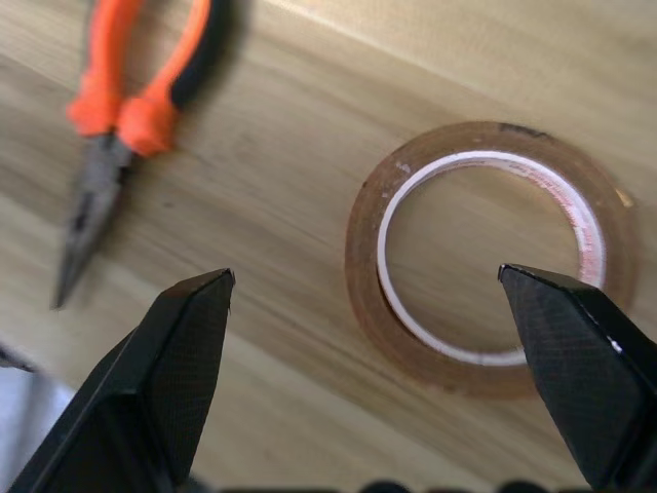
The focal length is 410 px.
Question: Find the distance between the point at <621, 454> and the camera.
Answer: About 64 mm.

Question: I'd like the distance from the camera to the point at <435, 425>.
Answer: About 158 mm.

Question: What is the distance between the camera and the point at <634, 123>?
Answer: About 165 mm.

